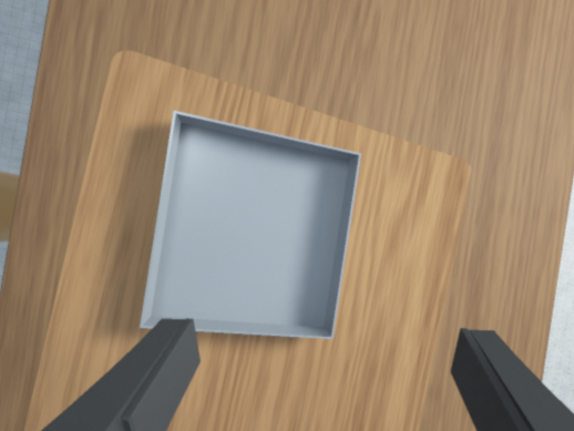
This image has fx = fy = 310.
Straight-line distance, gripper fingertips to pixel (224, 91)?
32.4 centimetres
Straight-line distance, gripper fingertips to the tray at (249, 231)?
26.9 centimetres
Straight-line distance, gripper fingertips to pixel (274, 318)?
28.0 centimetres
